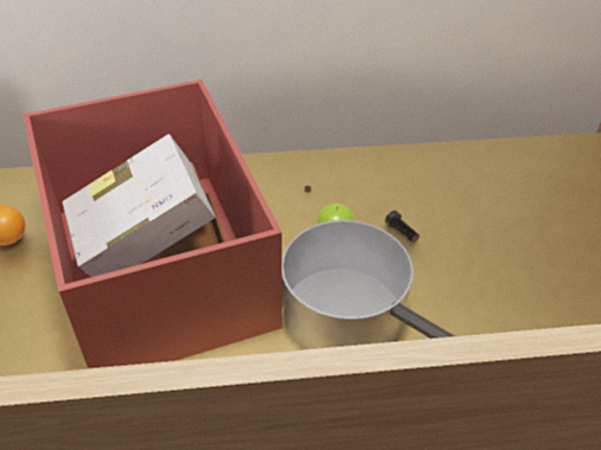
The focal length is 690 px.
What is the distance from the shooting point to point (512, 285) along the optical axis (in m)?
1.170

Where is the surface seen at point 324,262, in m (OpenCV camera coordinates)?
(0.040, 0.064, 1.168)

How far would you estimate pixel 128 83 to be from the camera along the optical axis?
1.444 m

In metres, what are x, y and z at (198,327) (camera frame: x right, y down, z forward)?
(-0.152, 0.153, 1.015)

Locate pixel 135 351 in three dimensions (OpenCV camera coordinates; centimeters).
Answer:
(-24.1, 18.5, 99.7)

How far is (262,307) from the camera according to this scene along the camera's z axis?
1040mm

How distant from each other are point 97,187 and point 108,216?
0.245 feet

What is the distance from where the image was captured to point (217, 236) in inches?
47.62

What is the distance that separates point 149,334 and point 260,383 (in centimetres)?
60.9

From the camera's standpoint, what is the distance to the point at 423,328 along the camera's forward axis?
95.2cm

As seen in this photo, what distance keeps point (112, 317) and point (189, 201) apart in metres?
0.193

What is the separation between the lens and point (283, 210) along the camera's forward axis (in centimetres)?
129.4

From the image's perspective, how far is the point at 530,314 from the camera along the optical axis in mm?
1126

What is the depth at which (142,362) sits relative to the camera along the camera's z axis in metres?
1.022

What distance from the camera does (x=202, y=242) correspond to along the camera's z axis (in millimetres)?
1223
